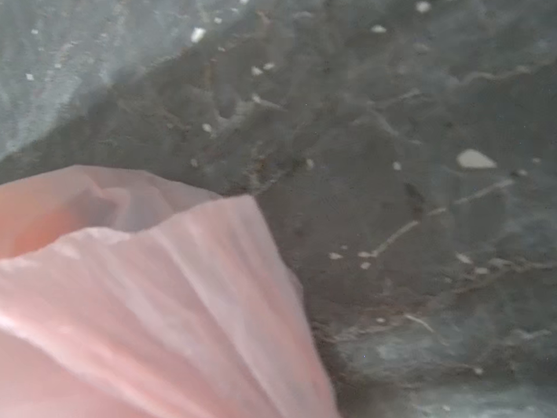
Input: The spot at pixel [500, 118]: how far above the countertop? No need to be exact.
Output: Its height is 0 inches.
